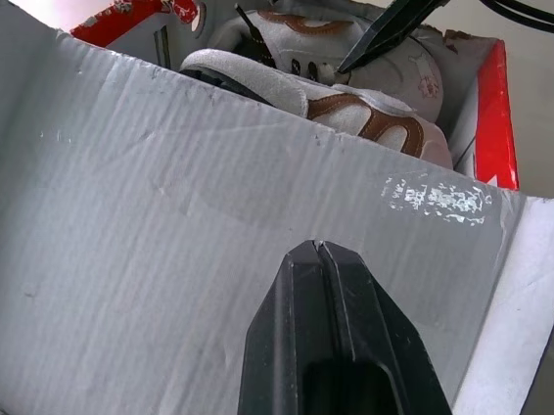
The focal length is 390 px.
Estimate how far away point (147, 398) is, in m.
0.12
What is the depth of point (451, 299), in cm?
12.3
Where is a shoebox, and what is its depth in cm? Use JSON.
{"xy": [145, 196], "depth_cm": 12.6}
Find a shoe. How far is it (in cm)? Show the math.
Location: (371, 115)
Edges: (192, 53), (445, 141)
Size in the image = √((445 - 192)² + (141 - 53)²) = 268 px
Physical size ≈ 11.9 cm
Depth = focal length × physical size / size in the image = 390 × 11.9 / 268 = 17.3 cm
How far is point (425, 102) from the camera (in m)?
0.21
